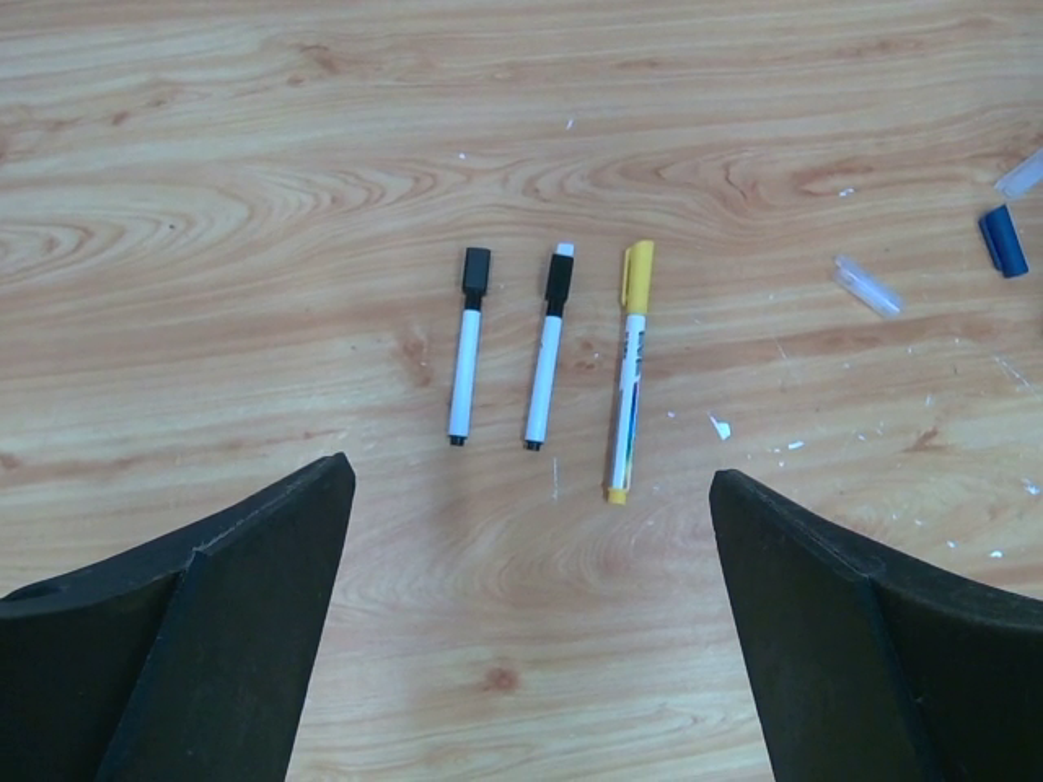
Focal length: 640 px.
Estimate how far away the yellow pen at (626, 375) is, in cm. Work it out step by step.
Actual size ~ 14.1 cm
Endpoints: (614, 504), (640, 241)
Apparent size = sqrt((640 - 614)**2 + (504 - 241)**2) = 264 px
Distance = focal length * actual size / apparent size = 640 * 14.1 / 264 = 34.2 cm
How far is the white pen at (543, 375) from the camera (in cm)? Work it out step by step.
Actual size ~ 11.1 cm
Endpoints: (532, 450), (564, 243)
Apparent size = sqrt((564 - 532)**2 + (450 - 243)**2) = 209 px
Distance = focal length * actual size / apparent size = 640 * 11.1 / 209 = 34.0 cm
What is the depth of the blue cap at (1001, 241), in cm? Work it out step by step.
Actual size ~ 3.9 cm
Endpoints: (991, 211), (1014, 276)
Apparent size = sqrt((1014 - 991)**2 + (276 - 211)**2) = 69 px
Distance = focal length * actual size / apparent size = 640 * 3.9 / 69 = 36.2 cm
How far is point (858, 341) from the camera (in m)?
0.355
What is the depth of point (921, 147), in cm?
37.5
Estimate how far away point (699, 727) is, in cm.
32.1
